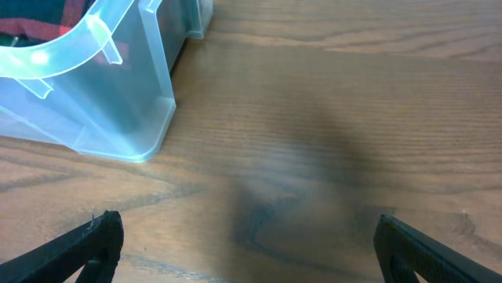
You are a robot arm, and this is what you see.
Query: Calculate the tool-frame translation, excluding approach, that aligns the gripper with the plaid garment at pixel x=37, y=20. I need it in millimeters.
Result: left: 164mm, then up: 74mm
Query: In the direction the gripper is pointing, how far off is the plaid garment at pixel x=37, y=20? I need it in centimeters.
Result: 14.2cm
